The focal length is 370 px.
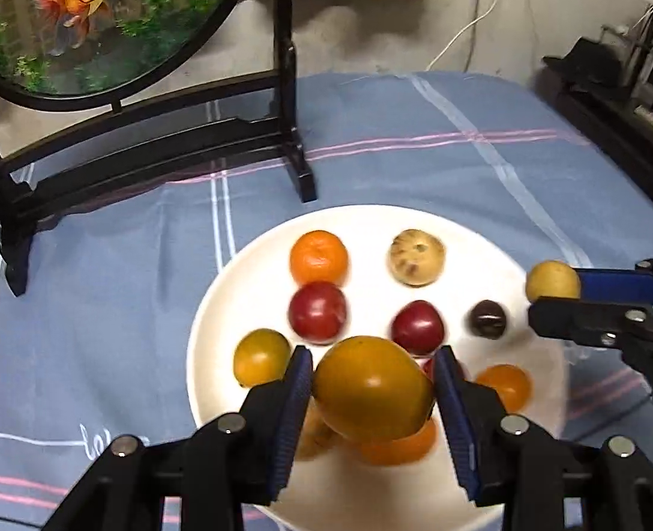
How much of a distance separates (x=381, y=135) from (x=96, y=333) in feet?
1.21

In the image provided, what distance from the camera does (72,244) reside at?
32.4cm

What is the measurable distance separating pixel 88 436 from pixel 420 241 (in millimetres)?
296

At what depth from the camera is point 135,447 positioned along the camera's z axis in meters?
0.07

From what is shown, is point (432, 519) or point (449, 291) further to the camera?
point (449, 291)

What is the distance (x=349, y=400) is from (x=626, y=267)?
1.163 ft

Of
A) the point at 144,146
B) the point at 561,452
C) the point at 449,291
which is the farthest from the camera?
the point at 144,146

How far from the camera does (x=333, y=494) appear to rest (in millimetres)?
189

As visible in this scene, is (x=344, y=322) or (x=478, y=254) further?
(x=478, y=254)

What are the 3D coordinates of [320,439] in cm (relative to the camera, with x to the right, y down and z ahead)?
(-0.5, 9.7, 19.1)

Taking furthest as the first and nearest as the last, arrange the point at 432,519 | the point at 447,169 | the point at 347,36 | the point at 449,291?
the point at 347,36 → the point at 447,169 → the point at 449,291 → the point at 432,519

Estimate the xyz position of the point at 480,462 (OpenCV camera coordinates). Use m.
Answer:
(0.032, 0.043, 0.066)

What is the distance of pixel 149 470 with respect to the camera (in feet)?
0.22

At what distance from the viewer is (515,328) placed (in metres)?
0.25

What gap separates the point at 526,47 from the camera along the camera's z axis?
973 millimetres

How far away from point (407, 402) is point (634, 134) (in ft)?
3.70

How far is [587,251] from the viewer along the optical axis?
0.30m

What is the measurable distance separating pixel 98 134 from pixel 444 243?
34.2cm

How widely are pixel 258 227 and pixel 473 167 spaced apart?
0.24 metres

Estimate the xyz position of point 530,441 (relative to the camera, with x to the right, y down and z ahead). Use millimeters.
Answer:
(43, 39, 65)

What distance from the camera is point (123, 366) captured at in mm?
245

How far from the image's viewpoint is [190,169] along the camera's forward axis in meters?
0.40

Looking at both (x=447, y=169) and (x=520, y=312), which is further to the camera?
(x=447, y=169)
